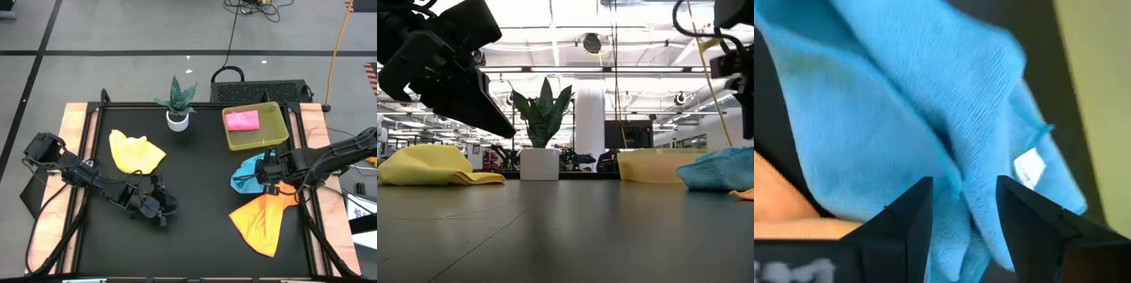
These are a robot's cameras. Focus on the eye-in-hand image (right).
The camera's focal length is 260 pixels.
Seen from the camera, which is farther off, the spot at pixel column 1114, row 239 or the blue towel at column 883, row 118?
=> The blue towel at column 883, row 118.
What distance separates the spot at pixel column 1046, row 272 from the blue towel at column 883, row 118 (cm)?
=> 10 centimetres.
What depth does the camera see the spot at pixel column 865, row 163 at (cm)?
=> 14 centimetres.
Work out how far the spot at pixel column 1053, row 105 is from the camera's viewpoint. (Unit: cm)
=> 21 centimetres.
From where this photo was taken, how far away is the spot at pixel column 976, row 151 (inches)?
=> 5 inches.
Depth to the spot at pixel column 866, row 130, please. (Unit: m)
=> 0.14 metres.
